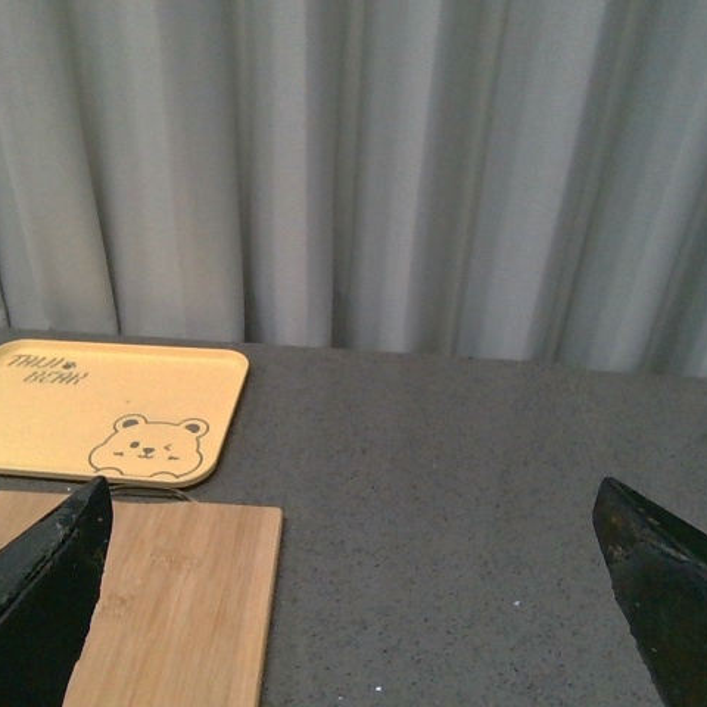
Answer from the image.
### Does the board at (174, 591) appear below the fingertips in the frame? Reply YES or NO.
YES.

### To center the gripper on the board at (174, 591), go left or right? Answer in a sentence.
With the gripper as reference, the board at (174, 591) sits to the left.

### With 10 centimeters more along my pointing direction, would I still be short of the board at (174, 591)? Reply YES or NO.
YES.

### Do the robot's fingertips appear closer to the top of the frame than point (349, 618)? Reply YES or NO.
YES.

